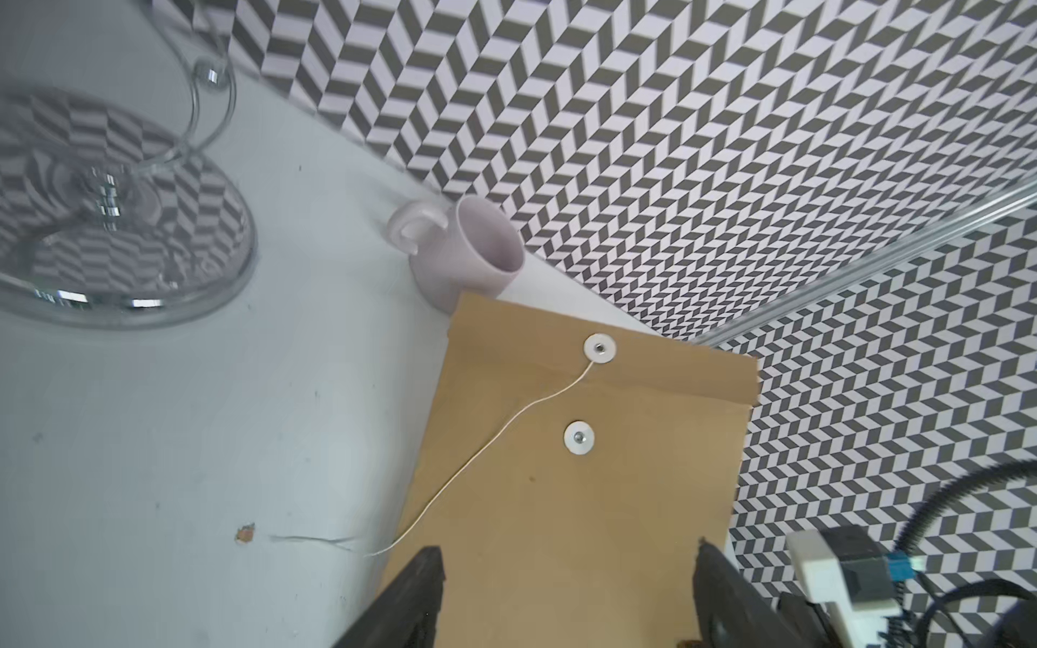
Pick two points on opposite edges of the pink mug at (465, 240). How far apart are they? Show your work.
Physical span ≈ 12.5 cm
Opposite edges: (412, 273), (506, 216)
Apparent span = √((506 − 412)² + (273 − 216)²) = 110 px
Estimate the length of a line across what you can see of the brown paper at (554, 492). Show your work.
Physical span ≈ 23.9 cm
Opposite edges: (418, 462), (725, 531)
Apparent span = √((725 − 418)² + (531 − 462)²) = 315 px
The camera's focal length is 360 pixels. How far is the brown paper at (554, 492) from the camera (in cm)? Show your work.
Depth = focal length × physical span / apparent span = 360 × 23.9 / 315 = 27.3 cm
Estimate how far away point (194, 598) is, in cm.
21.3
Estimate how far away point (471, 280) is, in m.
0.382
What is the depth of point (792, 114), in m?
0.460
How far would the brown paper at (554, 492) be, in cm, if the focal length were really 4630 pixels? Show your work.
Depth = focal length × physical span / apparent span = 4630 × 23.9 / 315 = 351.3 cm
